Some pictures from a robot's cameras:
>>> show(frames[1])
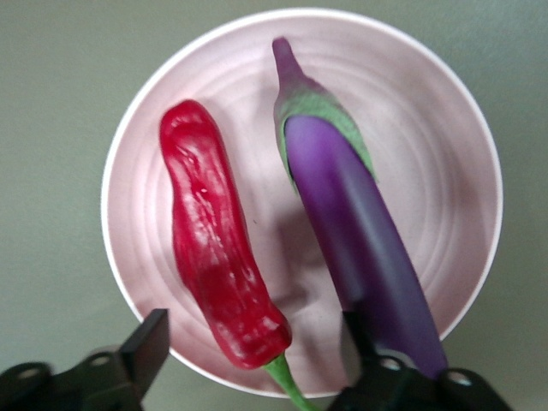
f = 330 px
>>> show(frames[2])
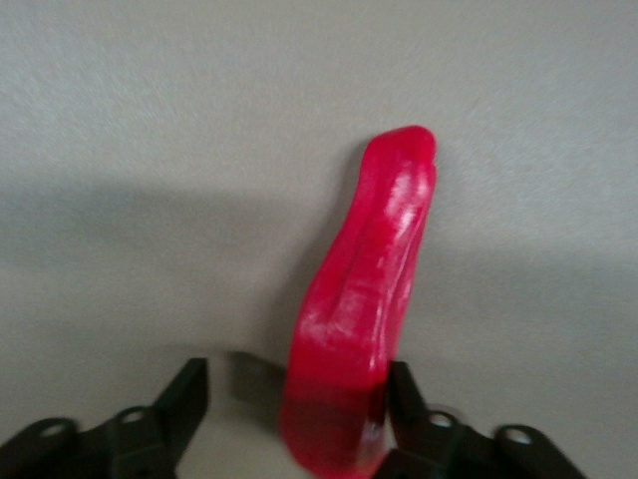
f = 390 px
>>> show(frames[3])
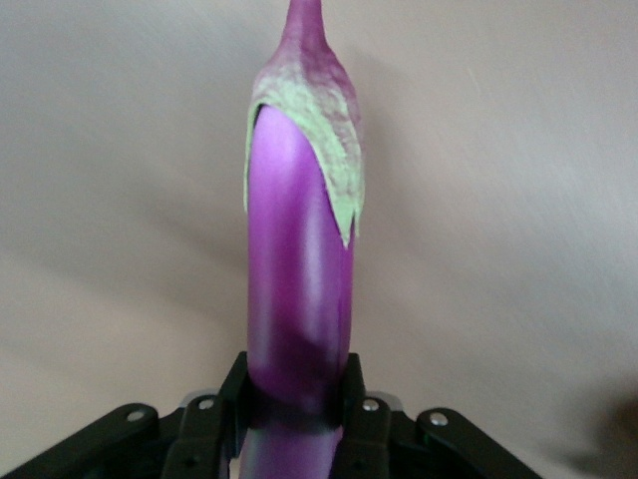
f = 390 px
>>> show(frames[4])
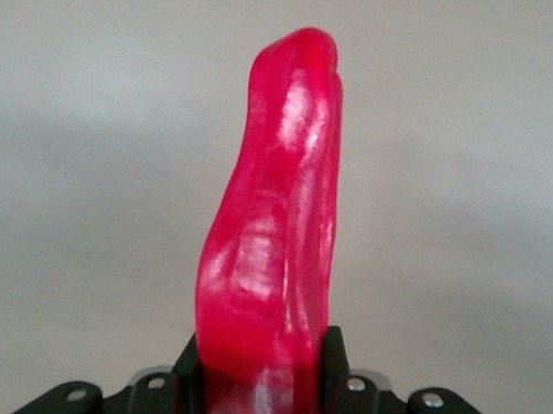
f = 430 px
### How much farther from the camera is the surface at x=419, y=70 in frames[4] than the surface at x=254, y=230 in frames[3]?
19.1cm

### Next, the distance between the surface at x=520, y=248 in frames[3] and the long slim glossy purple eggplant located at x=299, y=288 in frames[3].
~11.8cm

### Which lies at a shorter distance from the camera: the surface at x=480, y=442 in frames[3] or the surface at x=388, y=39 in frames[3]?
The surface at x=480, y=442 in frames[3]

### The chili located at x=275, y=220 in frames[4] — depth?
~11.5cm

